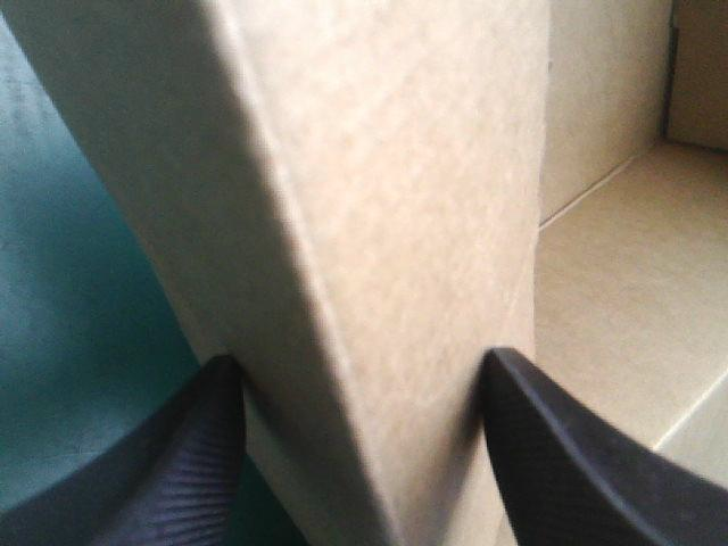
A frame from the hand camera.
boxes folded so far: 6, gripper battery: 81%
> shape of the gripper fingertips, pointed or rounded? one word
Rounded
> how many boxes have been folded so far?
6 boxes have been folded so far.
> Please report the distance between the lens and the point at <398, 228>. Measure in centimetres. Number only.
8
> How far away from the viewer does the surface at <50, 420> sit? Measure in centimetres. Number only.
21
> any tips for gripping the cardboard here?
grip gently, avoid crushing it
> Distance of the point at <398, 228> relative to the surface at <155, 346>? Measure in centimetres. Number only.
18
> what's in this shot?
A close-up of brown cardboard, seemingly part of an open box, between two dark ridged gripper fingers, with a dark teal surface on the left.
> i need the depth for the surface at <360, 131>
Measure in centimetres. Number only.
6
